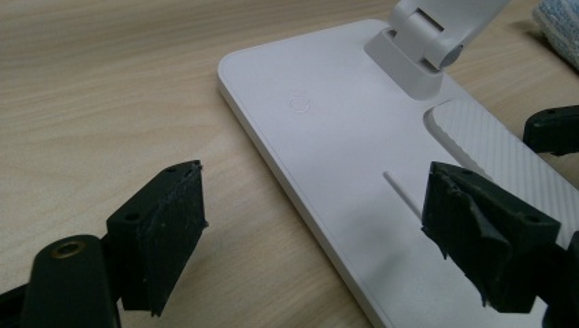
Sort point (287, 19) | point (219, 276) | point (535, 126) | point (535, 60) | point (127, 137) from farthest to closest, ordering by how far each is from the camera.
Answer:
point (535, 60), point (287, 19), point (535, 126), point (127, 137), point (219, 276)

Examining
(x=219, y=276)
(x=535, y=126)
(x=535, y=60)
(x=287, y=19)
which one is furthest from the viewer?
(x=535, y=60)

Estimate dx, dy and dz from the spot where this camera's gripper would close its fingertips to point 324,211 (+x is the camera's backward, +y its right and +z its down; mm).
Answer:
(0, 4, 10)

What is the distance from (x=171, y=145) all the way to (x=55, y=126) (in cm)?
4.7

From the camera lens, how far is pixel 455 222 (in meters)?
0.076

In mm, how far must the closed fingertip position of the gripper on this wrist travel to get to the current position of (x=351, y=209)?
18

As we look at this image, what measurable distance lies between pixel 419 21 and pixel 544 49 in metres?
0.193

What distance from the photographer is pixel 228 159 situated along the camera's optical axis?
0.131 metres

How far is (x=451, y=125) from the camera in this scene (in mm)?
149

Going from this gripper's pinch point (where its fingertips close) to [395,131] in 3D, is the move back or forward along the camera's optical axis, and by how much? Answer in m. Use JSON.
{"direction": "forward", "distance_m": 0.029}

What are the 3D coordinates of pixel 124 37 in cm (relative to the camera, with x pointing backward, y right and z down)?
(-15.9, -8.9, -6.9)

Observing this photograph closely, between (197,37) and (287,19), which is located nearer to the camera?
(197,37)

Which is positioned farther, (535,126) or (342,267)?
(535,126)

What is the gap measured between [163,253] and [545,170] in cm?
17.3

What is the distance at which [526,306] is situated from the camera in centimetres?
6.1

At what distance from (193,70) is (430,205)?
0.429 feet

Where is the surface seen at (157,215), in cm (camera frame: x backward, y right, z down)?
(-6.3, -2.8, 1.1)

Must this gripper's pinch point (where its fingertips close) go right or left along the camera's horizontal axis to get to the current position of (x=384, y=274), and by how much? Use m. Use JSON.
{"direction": "right", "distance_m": 0.024}

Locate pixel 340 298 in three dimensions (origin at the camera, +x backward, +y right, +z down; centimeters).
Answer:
(-10.8, 1.9, 4.9)

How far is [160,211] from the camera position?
64 mm

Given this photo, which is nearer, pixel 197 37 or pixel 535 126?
pixel 535 126

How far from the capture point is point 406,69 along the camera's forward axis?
6.33 inches

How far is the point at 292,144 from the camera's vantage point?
0.414 ft

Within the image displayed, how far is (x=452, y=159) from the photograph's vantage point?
0.465 feet

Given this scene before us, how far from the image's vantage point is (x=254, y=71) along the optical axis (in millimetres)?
147

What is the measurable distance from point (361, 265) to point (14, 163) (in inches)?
5.27
